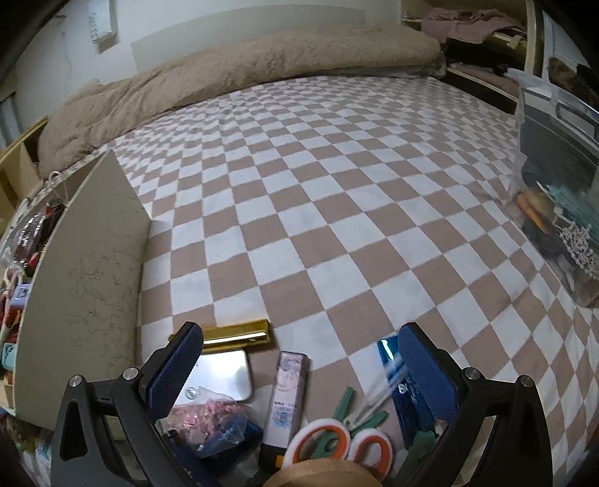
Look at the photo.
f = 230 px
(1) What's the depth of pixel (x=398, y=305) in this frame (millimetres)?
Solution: 159 millimetres
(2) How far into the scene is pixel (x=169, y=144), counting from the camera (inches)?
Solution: 15.8 inches
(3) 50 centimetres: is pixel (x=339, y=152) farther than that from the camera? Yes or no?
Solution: No
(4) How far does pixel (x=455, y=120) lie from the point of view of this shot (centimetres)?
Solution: 39.5 centimetres
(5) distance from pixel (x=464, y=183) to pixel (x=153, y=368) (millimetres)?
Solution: 355 millimetres
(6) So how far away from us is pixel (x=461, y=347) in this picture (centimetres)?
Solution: 13.0 centimetres
